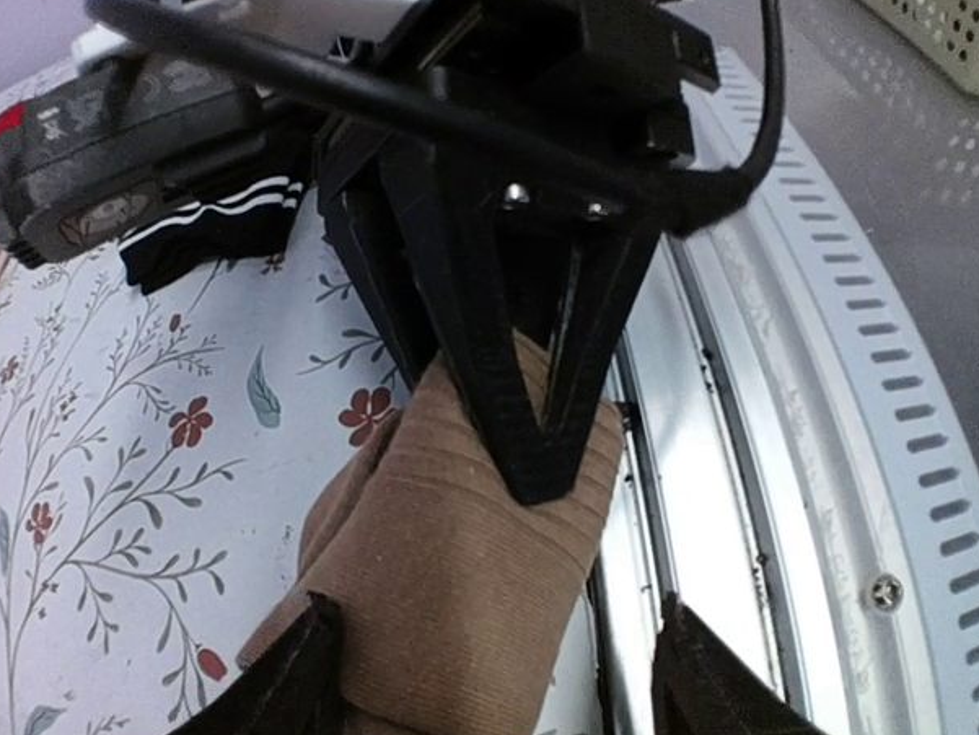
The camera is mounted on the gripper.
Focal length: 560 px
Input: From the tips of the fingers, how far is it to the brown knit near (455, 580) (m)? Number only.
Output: 0.014
